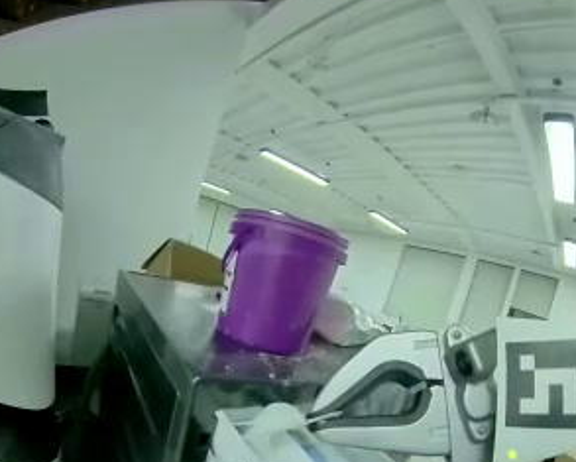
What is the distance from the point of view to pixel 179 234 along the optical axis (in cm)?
173.5

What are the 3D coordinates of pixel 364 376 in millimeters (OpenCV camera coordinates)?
(59, 102, 197)

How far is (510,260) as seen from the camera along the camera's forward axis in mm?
5308

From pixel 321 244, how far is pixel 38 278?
35.0 centimetres

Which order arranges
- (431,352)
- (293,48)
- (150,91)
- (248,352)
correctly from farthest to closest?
(293,48) → (150,91) → (248,352) → (431,352)

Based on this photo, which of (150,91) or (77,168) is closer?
(77,168)

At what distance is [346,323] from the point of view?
0.508 m

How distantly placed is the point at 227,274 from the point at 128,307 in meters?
0.222

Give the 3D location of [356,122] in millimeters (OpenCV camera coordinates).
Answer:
(738, -1170, 3284)

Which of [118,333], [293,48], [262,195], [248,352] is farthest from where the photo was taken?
[262,195]

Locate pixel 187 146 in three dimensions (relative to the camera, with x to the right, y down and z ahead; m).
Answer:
(-0.560, -0.507, 1.697)

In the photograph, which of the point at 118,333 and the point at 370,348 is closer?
the point at 370,348

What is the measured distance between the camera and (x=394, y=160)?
380.7 centimetres

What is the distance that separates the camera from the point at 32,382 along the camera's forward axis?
0.832 feet

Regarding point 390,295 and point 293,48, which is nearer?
point 293,48

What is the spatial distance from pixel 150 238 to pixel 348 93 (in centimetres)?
220.4

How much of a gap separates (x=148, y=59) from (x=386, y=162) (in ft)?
10.298

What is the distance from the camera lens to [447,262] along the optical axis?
590.1 cm

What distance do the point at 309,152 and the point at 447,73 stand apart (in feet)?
8.044

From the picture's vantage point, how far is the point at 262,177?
5.547 m

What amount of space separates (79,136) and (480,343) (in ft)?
5.456

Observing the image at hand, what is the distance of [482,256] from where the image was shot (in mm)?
5625

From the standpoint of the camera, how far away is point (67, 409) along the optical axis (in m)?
0.971
